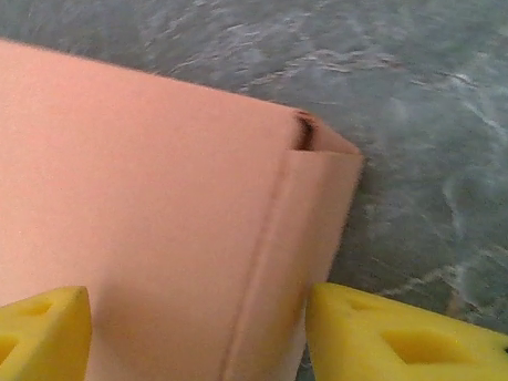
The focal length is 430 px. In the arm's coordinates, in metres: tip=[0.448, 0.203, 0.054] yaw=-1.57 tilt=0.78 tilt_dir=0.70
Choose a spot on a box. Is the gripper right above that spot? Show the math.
Box: pixel (37, 168)
Spot straight below the gripper: (196, 303)
Gap right in the picture ≈ -0.043 m
Gap up in the picture ≈ 0.029 m
Picture right, in the arm's axes = (cos(yaw), sin(yaw)) = (cos(-1.57), sin(-1.57)) = (0.001, -1.000)
Picture up, in the arm's axes = (-sin(yaw), cos(yaw)) = (1.000, 0.001)
Move = gap right × picture right + gap up × picture up = -0.043 × (0.001, -1.000) + 0.029 × (1.000, 0.001) = (0.029, 0.043) m
Target = tip + move = (0.448, 0.203) + (0.029, 0.043) = (0.477, 0.246) m
Distance to move = √(0.029² + 0.043²) = 0.052 m
Lined up (within 0.02 m)? 0.052 ≥ 0.02, so no
